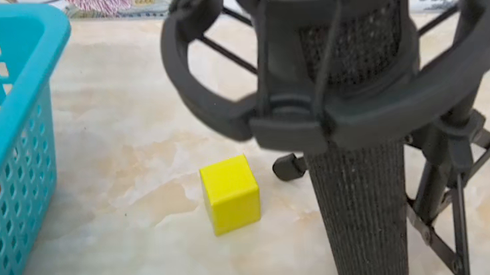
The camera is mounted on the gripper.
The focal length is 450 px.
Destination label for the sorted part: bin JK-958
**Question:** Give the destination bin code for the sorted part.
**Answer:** JK-958

**Question:** Determine whether the yellow cube at (229,195) is narrower than 2.5 inches.
**Answer:** Yes

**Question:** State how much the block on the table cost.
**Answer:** I can't tell what the block cost from a photo.

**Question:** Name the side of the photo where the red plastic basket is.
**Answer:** The left, but it's teal, not red.

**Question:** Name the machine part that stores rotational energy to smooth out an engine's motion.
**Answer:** A flywheel

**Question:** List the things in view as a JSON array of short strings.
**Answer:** ["basket", "block", "black gripper", "marbled surface"]

